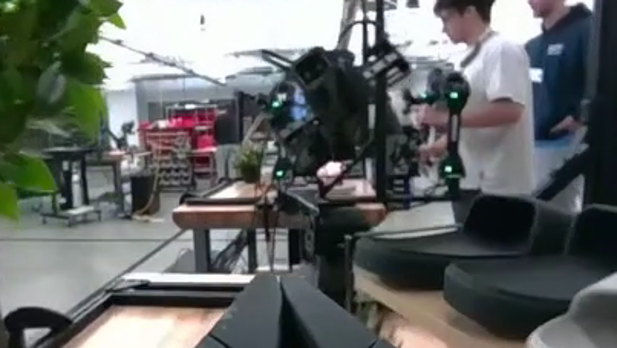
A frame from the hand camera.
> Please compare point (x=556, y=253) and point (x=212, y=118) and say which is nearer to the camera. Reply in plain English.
That would be point (x=556, y=253).
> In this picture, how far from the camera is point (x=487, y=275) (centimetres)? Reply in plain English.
32.2 cm from the camera.
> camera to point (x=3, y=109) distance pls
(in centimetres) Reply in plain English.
About 24.7 cm.
